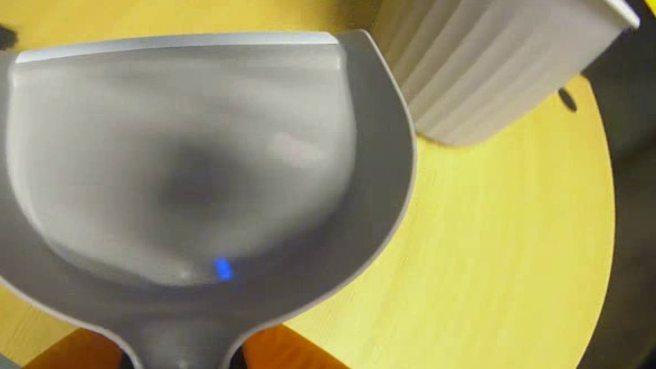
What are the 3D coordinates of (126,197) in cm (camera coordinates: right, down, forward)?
(-8.4, 0.8, 13.3)

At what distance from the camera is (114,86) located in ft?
0.45

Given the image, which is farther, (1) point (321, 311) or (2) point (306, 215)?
(1) point (321, 311)

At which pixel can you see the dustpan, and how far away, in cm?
[187, 163], 14.5 cm

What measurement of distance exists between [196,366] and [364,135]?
0.412 ft

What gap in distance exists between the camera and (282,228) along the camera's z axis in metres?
0.15

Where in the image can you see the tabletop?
[500, 263]

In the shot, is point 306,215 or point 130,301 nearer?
point 130,301

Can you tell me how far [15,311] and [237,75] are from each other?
251mm

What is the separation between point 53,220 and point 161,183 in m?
0.05

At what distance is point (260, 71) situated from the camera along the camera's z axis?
6.19 inches

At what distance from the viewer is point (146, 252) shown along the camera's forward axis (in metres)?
0.13

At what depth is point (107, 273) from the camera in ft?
0.40

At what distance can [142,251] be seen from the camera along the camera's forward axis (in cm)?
13.0

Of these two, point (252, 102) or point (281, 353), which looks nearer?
point (281, 353)

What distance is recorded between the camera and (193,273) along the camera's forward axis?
0.14m

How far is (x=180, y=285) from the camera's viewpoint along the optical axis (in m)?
0.13

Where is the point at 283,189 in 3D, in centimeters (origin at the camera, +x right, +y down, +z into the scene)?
(-1.9, 0.2, 15.6)

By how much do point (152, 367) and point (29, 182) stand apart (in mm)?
108
